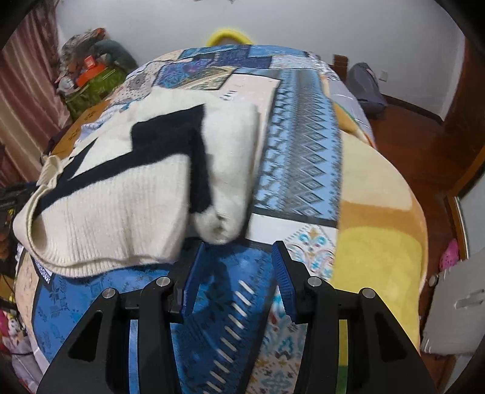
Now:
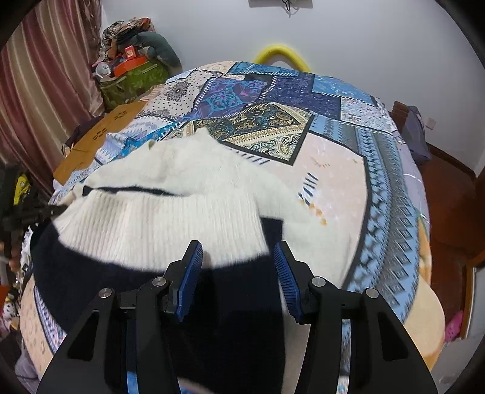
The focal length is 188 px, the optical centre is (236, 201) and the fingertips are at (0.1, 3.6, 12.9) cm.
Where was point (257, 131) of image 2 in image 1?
[195, 81]
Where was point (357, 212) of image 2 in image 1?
[264, 98]
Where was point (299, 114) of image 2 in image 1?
[229, 67]
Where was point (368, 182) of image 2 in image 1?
[278, 87]
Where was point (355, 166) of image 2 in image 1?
[269, 83]
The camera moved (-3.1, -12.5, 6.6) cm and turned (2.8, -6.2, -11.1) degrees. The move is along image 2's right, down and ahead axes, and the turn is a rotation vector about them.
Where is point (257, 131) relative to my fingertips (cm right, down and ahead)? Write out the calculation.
In image 1: (195, 81)
Lens distortion: too large to triangulate
Depth by eye ≈ 24.7 cm
Right of the camera ≈ 2.8 cm
Down from the camera ≈ -9.6 cm
From the fingertips = (right, down, depth) - fingertips = (2.8, -9.6, 24.7) - (0.1, 3.6, 12.9) = (2.7, -13.2, 11.8) cm
If I closed now, would that point be between the fingertips? no
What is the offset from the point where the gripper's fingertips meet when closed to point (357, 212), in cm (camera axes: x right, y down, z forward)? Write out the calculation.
In image 1: (264, 98)
Lens distortion: too large to triangulate
Depth by eye ≈ 15.6 cm
Right of the camera ≈ 11.7 cm
Down from the camera ≈ 1.1 cm
From the fingertips = (right, down, depth) - fingertips = (11.7, 1.1, 15.6) - (0.1, 3.6, 12.9) = (11.6, -2.5, 2.7) cm
If I closed now, would that point be between the fingertips? no
